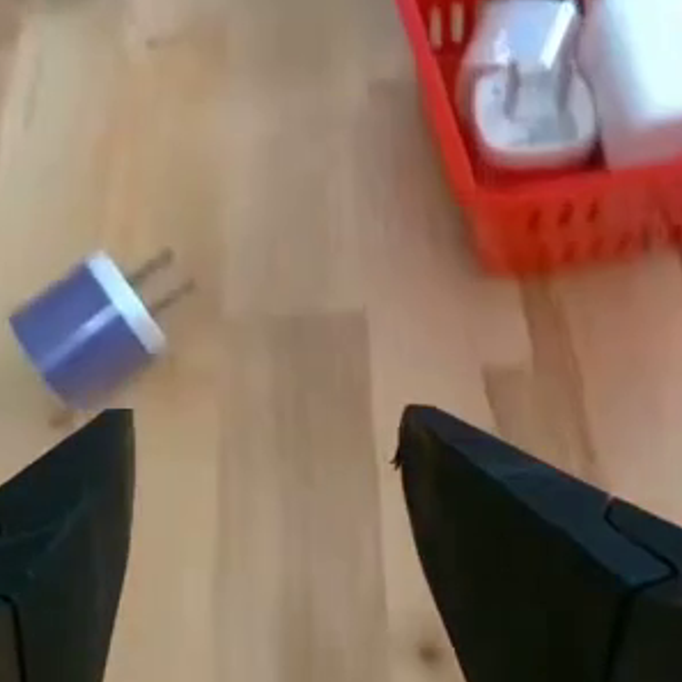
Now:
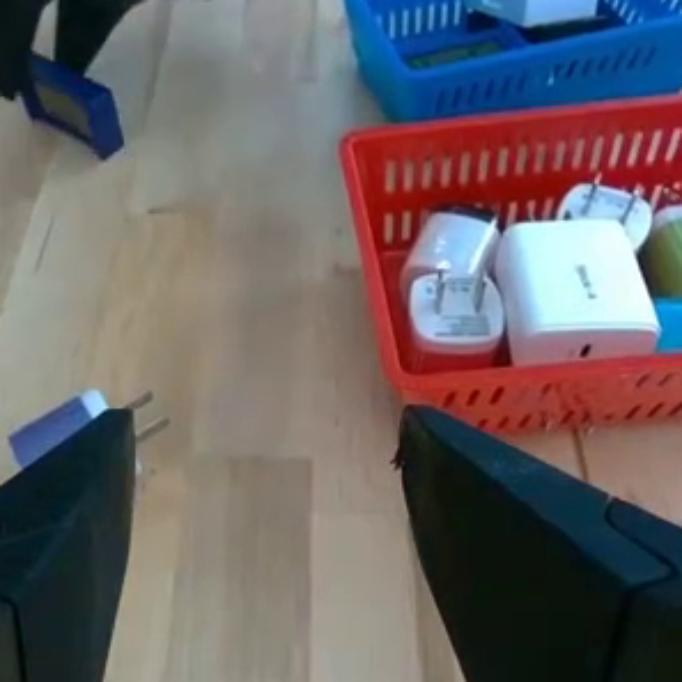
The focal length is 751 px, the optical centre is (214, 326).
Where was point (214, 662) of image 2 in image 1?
[272, 549]
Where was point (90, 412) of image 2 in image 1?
[101, 287]
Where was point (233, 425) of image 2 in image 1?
[269, 281]
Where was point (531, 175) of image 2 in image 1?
out of view
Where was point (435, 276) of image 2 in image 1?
[503, 74]
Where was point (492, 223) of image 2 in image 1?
[568, 2]
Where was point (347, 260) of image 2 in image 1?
[390, 72]
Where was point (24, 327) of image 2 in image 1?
[18, 194]
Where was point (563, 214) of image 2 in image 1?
out of view
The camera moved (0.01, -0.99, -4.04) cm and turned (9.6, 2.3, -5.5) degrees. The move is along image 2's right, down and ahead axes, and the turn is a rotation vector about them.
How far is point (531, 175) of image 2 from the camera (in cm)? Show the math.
Match in image 1: out of view, so can't triangulate
Estimated depth: about 28.4 cm
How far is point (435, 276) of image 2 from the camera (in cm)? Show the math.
Match in image 1: (503, 74)
Lens distortion: small
Without the rotation = (503, 74) rotated by (-9.6, -2.3, 5.5) degrees = (475, 236)
Disparity in x = 475 - 435 = 40 px
Pixels from centre = 475 - 214 = 261 px
Depth = (focal length * move right - pixels from centre * move ahead) / disparity = (751 * 0.01 - 261 * (-4.04)) / 40 = (7.51 - (-1054.44)) / 40 = 1061.95 / 40 = 26.5 cm
